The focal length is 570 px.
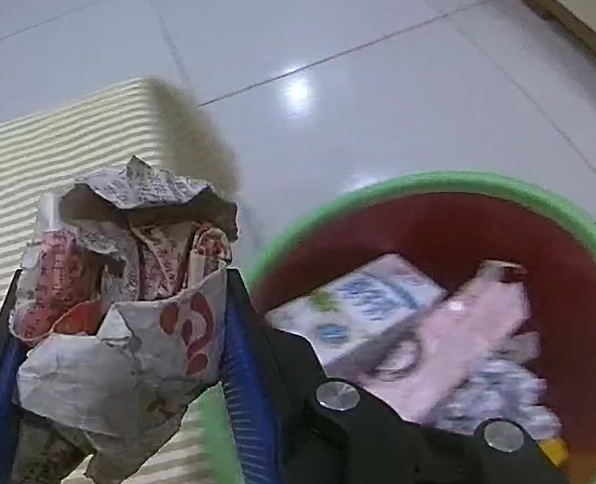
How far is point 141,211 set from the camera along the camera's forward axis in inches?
4.22

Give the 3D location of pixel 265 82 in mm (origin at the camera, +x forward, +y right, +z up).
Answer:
(1136, -60, 322)

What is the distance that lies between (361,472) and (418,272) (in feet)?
1.12

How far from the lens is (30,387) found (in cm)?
8.4

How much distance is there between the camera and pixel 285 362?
0.10 metres

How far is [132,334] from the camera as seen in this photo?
3.56 inches

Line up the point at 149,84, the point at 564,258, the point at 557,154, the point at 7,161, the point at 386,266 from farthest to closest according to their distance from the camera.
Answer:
the point at 557,154, the point at 149,84, the point at 7,161, the point at 386,266, the point at 564,258

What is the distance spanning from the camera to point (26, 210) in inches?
15.99

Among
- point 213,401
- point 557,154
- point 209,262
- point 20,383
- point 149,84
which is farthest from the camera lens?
point 557,154

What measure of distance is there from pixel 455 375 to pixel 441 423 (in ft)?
0.10

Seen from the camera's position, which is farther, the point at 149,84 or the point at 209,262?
the point at 149,84

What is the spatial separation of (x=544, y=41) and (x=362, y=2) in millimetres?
437

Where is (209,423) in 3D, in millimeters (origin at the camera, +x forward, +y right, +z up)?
(272, -39, -90)

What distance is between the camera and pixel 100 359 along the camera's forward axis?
0.09 metres

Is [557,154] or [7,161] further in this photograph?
[557,154]

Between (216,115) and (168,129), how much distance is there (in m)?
0.64

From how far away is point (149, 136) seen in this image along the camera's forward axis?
44.1 centimetres

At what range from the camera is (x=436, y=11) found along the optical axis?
1.20 meters

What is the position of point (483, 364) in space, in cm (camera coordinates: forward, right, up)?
(32.1, 11.2, -7.3)

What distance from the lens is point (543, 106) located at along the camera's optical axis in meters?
1.01

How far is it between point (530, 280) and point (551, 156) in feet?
2.21

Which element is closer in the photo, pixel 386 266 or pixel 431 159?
pixel 386 266

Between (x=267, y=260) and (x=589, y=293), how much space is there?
0.20m
